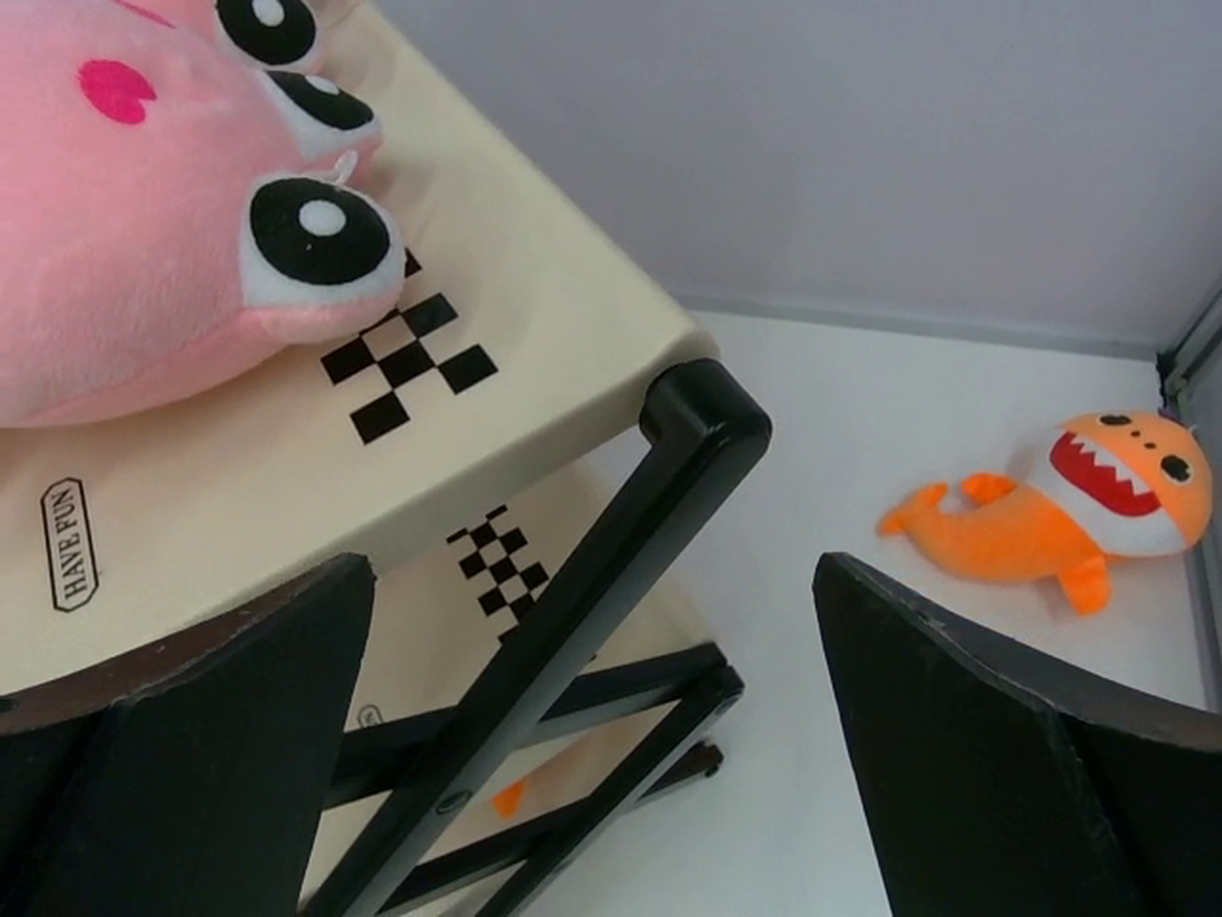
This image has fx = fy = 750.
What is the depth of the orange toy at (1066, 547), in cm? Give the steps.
Actual size: about 10.9 cm
Edge pixels: (1031, 470), (1095, 611)
Size in the image = sqrt((1095 - 1031)^2 + (611 - 470)^2) = 155 px
Distance from the camera = focal length * actual size / size in the image = 750 * 10.9 / 155 = 52.7 cm
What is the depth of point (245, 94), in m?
0.170
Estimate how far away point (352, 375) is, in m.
0.187
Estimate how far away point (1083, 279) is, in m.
0.666
